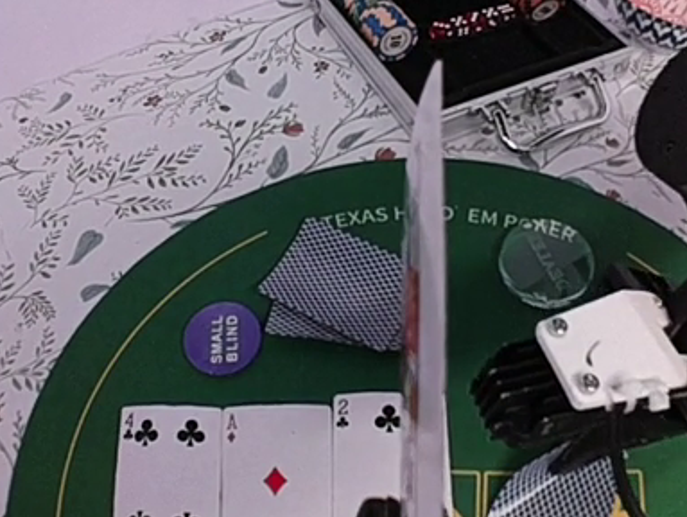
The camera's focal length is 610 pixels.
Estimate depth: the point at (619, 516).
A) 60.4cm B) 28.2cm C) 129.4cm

B

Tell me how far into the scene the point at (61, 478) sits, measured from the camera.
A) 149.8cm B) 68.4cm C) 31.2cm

C

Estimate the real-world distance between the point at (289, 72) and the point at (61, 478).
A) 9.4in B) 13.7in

B

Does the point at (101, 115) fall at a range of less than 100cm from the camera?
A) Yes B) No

A

